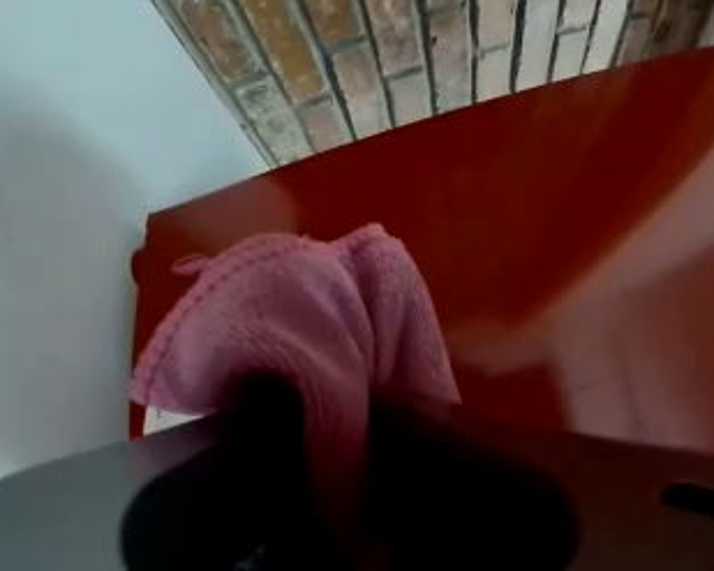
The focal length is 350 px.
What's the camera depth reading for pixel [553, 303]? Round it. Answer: 12 centimeters
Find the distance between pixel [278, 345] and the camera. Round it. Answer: 9 centimeters
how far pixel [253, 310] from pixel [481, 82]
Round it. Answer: 45 centimeters
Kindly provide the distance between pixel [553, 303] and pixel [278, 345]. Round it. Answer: 10 centimeters
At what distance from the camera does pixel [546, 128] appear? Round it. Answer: 14 centimeters
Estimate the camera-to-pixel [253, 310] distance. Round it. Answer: 9 centimeters
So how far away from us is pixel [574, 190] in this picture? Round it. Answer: 13 centimeters
